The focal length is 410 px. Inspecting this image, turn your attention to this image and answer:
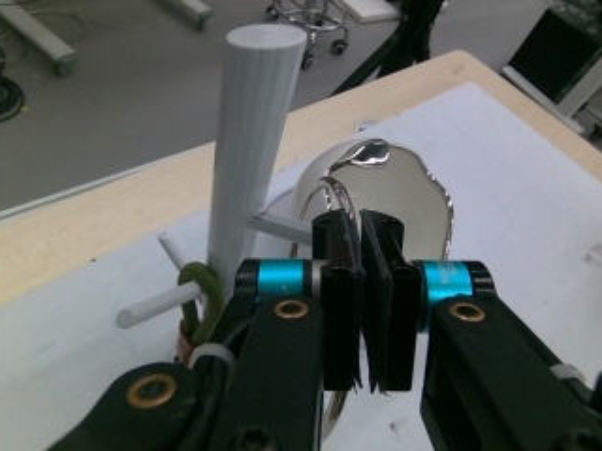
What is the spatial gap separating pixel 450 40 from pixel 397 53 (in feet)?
2.97

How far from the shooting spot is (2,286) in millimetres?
320

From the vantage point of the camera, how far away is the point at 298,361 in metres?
0.06

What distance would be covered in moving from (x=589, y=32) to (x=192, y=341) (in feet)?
7.16

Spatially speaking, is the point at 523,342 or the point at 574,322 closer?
the point at 523,342

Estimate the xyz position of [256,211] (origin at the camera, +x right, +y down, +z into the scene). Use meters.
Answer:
(-0.016, -0.005, 0.149)

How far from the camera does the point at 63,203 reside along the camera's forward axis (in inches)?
14.74

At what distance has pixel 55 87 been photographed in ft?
4.20

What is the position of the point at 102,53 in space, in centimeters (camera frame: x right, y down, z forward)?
(-68.2, -59.3, 142.0)

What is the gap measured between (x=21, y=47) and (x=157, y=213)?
4.428 ft

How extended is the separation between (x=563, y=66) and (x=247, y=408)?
7.416 feet

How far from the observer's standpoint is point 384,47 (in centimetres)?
141.6

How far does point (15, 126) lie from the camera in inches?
45.83

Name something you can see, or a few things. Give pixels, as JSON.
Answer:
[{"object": "thin metal key ring", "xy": [339, 192]}]

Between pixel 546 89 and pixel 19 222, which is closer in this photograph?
pixel 19 222

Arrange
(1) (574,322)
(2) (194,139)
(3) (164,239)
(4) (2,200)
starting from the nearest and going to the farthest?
(3) (164,239) → (1) (574,322) → (4) (2,200) → (2) (194,139)

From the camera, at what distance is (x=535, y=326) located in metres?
0.39

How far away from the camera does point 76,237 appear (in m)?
0.36
